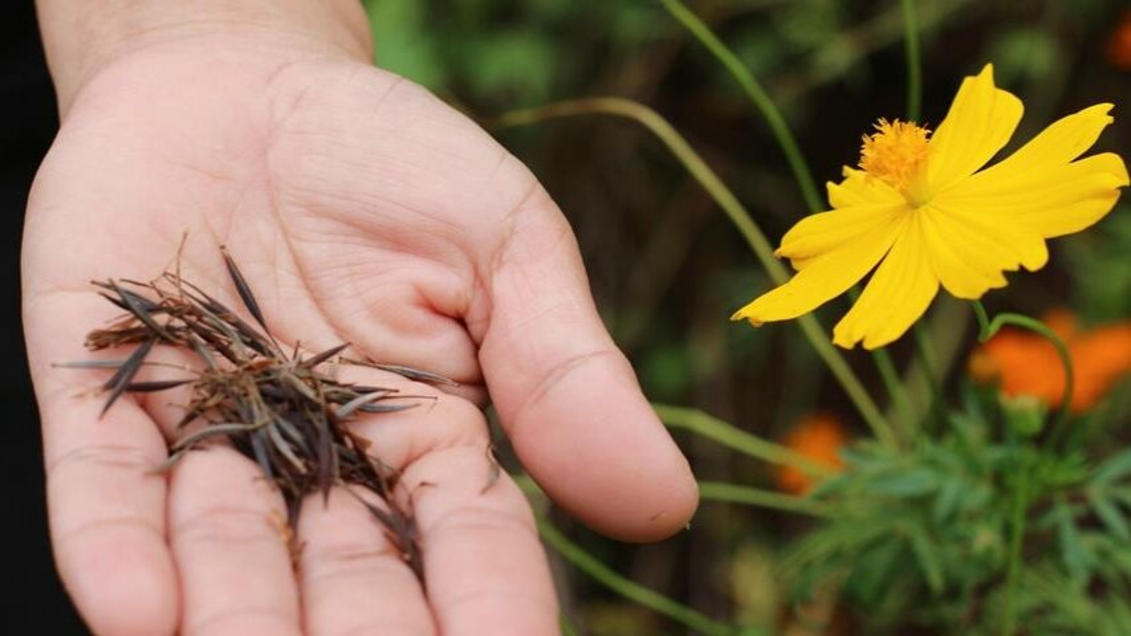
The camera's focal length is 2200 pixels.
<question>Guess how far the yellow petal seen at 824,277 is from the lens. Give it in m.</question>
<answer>Measured from the camera, the yellow petal seen at 824,277 is 0.312 metres away.</answer>
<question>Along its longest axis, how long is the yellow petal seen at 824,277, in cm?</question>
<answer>At full length, the yellow petal seen at 824,277 measures close to 2.8 centimetres.</answer>
